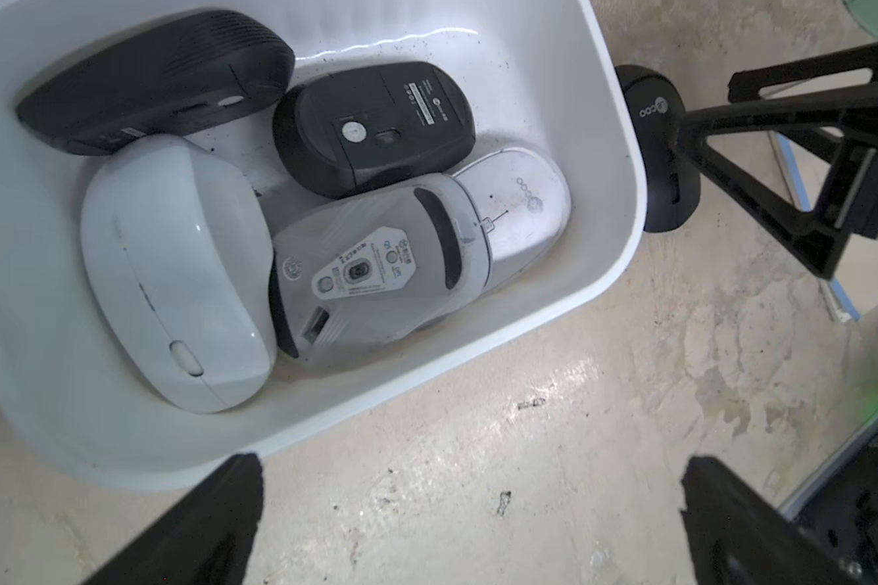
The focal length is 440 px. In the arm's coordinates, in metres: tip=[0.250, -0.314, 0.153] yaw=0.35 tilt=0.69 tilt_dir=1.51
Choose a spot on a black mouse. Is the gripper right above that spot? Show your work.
Black mouse: pixel (653, 100)
Where the gripper would land: (395, 377)
Gap right in the image ≈ 0.140 m
Gap up in the image ≈ 0.142 m
Image right, in the arm's axes = (cos(yaw), sin(yaw)) = (cos(0.35), sin(0.35)) = (0.939, 0.343)
Image up, in the arm's axes = (-sin(yaw), cos(yaw)) = (-0.343, 0.939)
Move = gap right × image right + gap up × image up = 0.140 × (0.939, 0.343) + 0.142 × (-0.343, 0.939) = (0.083, 0.181) m
Goal = tip + move = (0.250, -0.314) + (0.083, 0.181) = (0.333, -0.133) m
Distance to move = √(0.083² + 0.181²) = 0.199 m
Lined up (within 0.02 m)? 0.199 ≥ 0.02, so no
